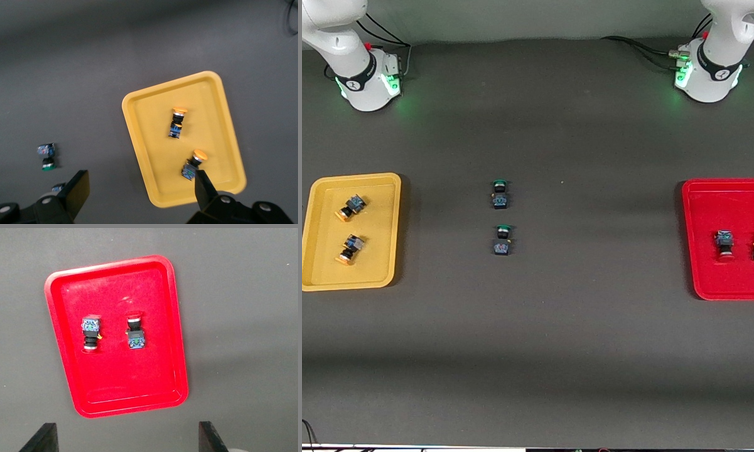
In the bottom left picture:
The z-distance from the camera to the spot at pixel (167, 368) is 563 millimetres.
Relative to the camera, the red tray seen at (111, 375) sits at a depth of 565 millimetres.
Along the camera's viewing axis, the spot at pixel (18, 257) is 498 millimetres out.
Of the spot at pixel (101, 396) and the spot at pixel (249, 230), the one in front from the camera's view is the spot at pixel (249, 230).
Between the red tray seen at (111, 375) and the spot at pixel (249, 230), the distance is 428 millimetres.
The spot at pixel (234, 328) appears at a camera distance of 548 millimetres.
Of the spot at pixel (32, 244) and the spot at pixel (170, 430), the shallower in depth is the spot at pixel (32, 244).
